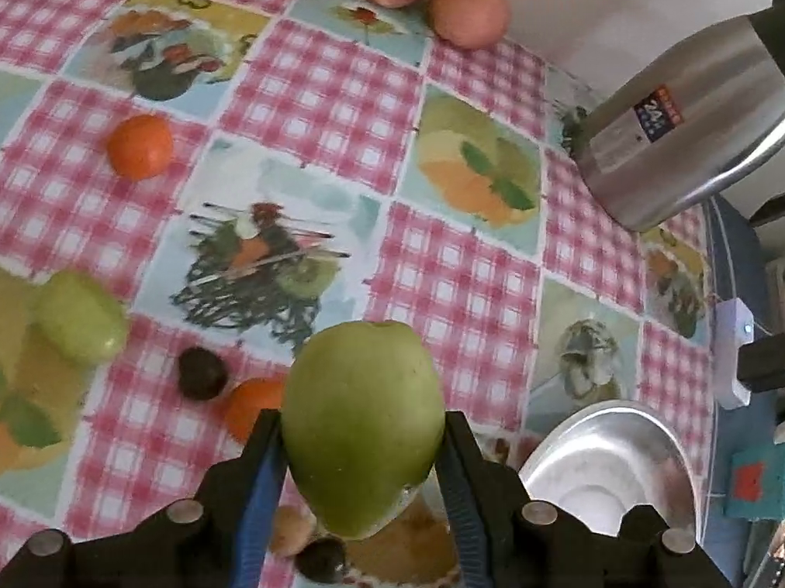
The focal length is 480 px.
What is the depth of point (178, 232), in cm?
24.5
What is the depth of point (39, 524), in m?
0.18
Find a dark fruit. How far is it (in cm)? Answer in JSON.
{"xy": [202, 373], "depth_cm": 21.4}
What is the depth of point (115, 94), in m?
0.25
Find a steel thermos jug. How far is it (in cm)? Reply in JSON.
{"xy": [721, 124], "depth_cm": 25.9}
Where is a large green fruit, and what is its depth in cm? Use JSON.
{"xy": [364, 418], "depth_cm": 9.1}
